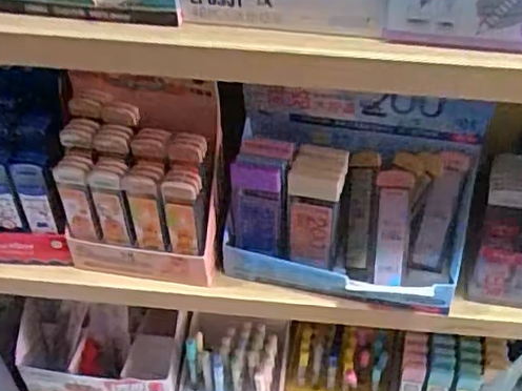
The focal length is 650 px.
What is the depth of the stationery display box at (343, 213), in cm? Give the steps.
Opposite edges: (230, 167), (471, 208)
Physical size ≈ 22.0 cm
Size in pixels = √((471 − 230)² + (208 − 167)²) = 244 px
Distance from the camera = focal length × physical size / size in pixels = 650 × 22.0 / 244 = 58.6 cm
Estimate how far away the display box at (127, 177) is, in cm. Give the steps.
Opposite edges: (137, 76), (138, 278)
Physical size ≈ 18.6 cm
Size in pixels = √((138 − 137)² + (278 − 76)²) = 202 px
Distance from the camera = focal length × physical size / size in pixels = 650 × 18.6 / 202 = 59.9 cm
